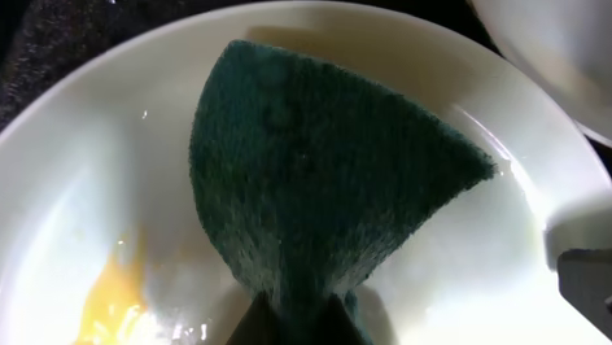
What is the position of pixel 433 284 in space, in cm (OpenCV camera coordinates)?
(3.8, 3.4, 12.8)

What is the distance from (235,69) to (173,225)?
1.91 inches

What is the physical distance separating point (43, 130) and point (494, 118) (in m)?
0.114

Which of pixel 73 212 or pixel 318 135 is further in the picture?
pixel 73 212

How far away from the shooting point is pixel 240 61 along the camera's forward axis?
0.089 meters

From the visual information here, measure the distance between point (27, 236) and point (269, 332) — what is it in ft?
0.231

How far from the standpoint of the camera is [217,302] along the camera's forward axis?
11.8cm

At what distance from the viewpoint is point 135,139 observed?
0.106 m

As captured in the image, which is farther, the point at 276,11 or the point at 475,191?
the point at 475,191

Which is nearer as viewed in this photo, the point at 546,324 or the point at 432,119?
the point at 432,119

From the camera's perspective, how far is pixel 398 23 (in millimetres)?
102

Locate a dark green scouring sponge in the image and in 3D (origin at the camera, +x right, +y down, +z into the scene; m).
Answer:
(319,166), at (0.003, -0.001, 0.084)

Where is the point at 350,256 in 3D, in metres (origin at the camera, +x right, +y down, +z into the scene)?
(0.009, 0.017, 0.085)

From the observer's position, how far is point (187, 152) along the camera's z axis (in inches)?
4.43

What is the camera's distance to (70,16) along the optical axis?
10.4 cm

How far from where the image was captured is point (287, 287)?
8.1 centimetres

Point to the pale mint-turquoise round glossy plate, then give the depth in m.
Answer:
[33, 204], 0.101 m

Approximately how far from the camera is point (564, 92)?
126mm

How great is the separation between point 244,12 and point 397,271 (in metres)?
0.084
